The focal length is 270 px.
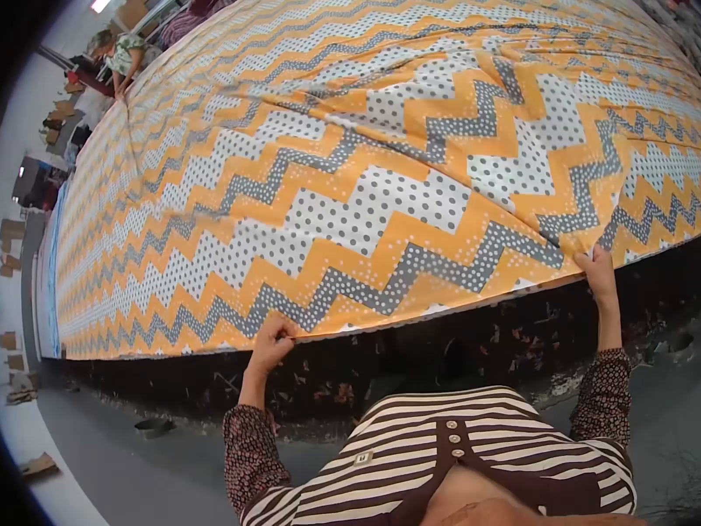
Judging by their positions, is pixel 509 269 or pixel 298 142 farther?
pixel 298 142

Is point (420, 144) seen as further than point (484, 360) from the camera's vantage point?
No

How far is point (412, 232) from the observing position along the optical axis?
457 millimetres

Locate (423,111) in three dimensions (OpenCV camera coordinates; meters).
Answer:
(0.140, -0.313, 0.474)

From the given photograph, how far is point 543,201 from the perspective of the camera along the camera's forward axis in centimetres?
41.5

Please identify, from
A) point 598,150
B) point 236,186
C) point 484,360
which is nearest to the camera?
point 598,150

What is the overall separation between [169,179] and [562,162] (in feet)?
3.583

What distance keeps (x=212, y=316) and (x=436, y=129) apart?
656 millimetres

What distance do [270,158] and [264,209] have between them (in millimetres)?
120

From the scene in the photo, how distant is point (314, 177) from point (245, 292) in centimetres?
28.5

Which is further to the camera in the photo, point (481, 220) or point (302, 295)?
point (302, 295)

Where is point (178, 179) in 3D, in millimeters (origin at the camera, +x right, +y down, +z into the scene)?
(-554, -265, 697)

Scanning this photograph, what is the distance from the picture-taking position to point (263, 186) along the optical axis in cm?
55.2

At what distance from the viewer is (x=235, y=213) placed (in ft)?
1.891

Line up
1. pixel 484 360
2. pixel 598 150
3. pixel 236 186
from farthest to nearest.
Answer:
pixel 484 360, pixel 236 186, pixel 598 150

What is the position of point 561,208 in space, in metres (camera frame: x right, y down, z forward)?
(0.406, -0.114, 0.400)

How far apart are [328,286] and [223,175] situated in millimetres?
395

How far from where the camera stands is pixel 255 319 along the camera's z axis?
1.815 ft

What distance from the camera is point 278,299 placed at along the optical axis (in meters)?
0.537

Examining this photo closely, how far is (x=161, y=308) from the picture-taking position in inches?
25.85

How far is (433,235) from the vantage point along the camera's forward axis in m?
0.447

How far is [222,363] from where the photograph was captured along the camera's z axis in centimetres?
141.4

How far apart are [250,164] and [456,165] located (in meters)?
0.451
